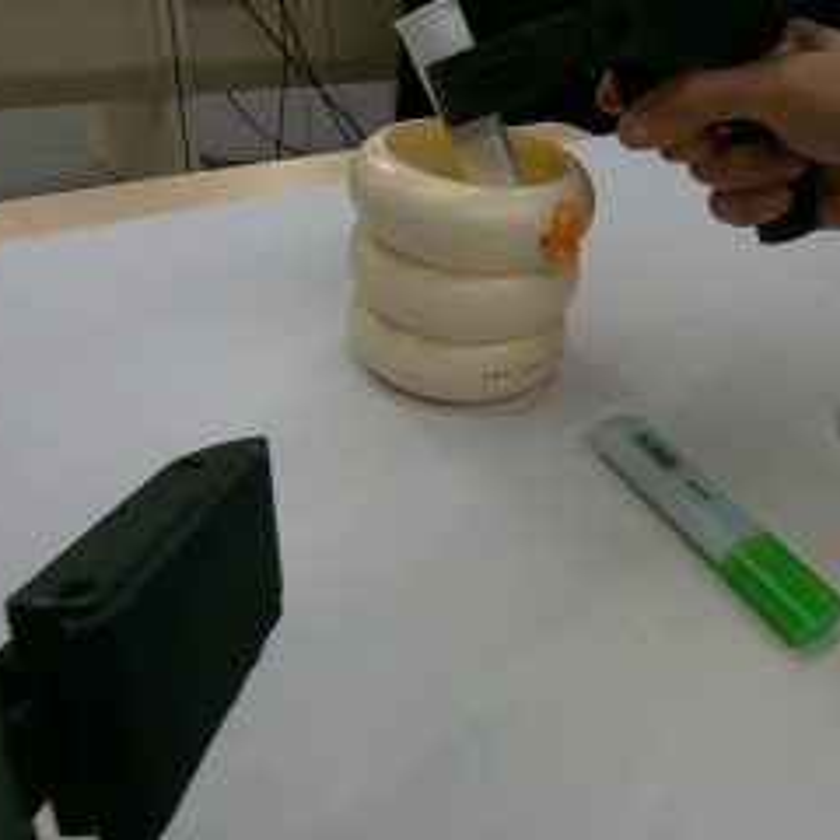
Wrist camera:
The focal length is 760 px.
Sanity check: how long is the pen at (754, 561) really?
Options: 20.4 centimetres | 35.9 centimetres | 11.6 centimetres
11.6 centimetres
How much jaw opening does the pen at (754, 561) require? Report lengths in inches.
0.9 inches.
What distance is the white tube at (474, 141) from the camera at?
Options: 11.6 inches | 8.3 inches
11.6 inches
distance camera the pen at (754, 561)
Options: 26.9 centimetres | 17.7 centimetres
26.9 centimetres
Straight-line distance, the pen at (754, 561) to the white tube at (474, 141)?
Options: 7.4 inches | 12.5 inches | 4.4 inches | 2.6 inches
7.4 inches
